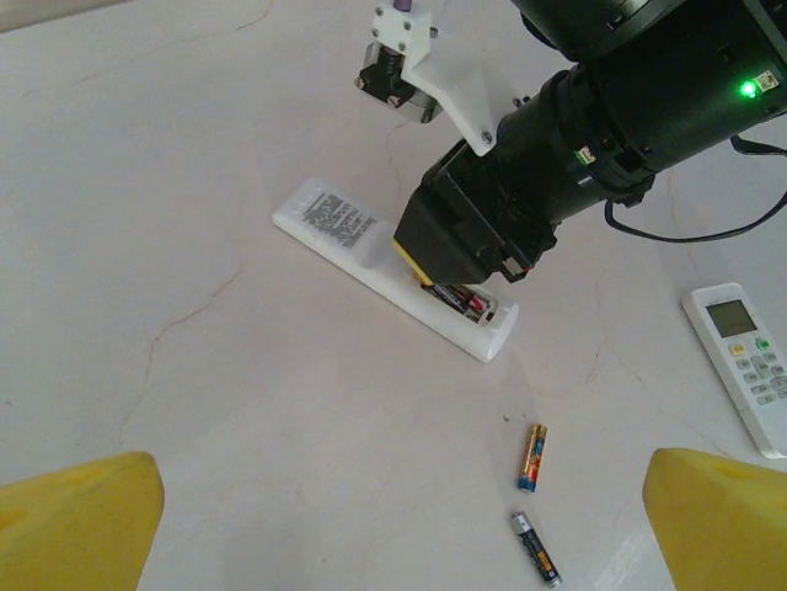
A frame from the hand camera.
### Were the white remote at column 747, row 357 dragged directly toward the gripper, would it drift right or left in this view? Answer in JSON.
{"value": "left"}

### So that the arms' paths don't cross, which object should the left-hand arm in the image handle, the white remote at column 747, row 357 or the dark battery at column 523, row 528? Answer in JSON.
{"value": "the dark battery"}

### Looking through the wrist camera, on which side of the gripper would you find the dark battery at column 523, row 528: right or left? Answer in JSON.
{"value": "right"}

